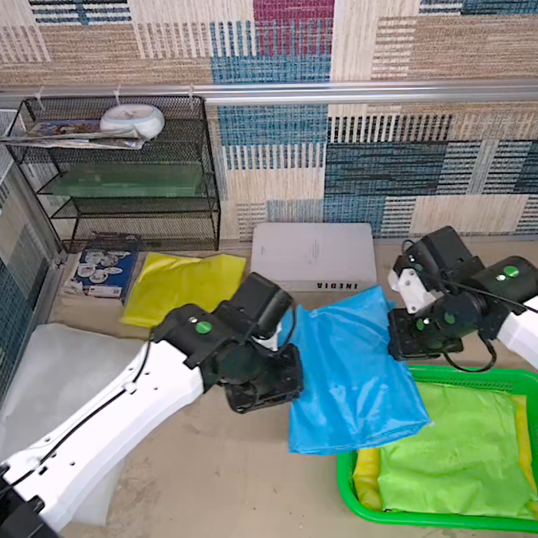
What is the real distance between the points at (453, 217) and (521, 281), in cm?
71.4
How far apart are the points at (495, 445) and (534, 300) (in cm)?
41.2
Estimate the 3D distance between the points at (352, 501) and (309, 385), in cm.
18.4
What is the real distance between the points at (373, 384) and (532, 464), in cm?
33.3
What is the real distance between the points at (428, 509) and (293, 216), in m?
0.696
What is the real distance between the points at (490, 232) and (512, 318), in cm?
80.1
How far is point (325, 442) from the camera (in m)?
0.721
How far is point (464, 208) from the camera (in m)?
1.202
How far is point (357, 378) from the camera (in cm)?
77.4
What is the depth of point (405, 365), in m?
0.776
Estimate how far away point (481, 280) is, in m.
0.546
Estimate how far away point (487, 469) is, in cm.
84.8
